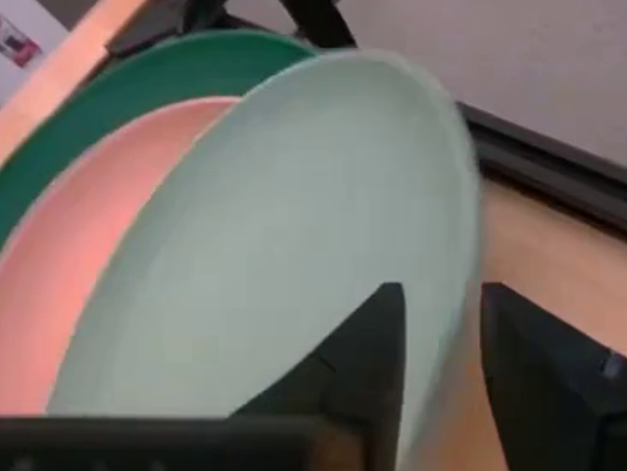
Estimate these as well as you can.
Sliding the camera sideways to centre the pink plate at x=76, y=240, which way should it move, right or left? left
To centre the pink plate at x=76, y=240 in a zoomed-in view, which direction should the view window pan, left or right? left
